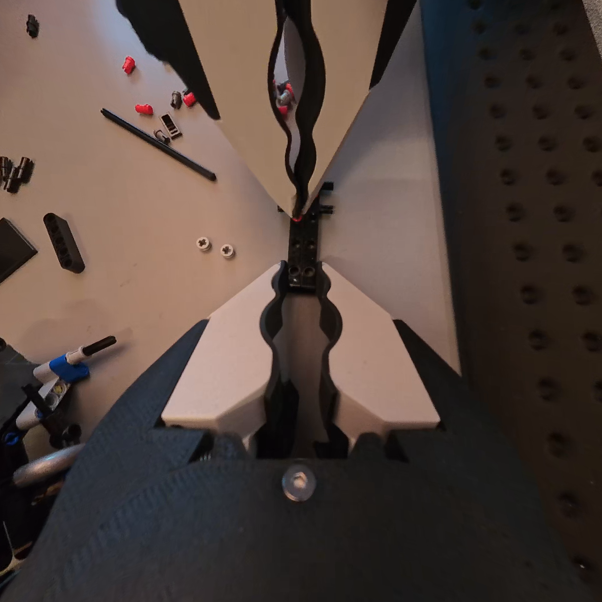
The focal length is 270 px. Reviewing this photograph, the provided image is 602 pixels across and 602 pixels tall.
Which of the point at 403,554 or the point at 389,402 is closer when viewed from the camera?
the point at 403,554

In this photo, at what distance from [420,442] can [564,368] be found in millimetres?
111

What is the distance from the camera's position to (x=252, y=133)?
0.10 metres

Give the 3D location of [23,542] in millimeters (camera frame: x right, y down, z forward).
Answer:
(-100, 87, 100)

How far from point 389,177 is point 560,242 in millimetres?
95

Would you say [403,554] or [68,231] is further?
[68,231]

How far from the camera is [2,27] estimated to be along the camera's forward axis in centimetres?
20.2

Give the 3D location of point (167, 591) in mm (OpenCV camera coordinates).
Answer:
(-19, 41, 39)

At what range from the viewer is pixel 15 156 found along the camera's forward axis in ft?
0.58

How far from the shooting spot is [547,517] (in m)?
0.11

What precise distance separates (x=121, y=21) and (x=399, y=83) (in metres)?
0.21

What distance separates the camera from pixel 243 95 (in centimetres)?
8.7

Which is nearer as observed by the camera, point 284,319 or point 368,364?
point 368,364

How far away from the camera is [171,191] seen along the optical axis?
0.552 feet

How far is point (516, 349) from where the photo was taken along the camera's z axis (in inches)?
4.94

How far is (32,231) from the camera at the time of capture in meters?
0.16

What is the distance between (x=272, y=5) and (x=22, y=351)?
196 mm

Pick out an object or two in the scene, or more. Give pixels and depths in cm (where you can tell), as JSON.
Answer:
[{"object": "dark perforated panel", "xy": [536, 251], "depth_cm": 13.4}, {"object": "black tile", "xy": [3, 251], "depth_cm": 15.8}, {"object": "small red pin", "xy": [283, 111]}, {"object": "black double beam", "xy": [303, 246], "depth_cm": 15.2}, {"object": "partly built model", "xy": [32, 408], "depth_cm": 11.9}, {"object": "pale table", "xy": [137, 304], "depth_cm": 15.3}]
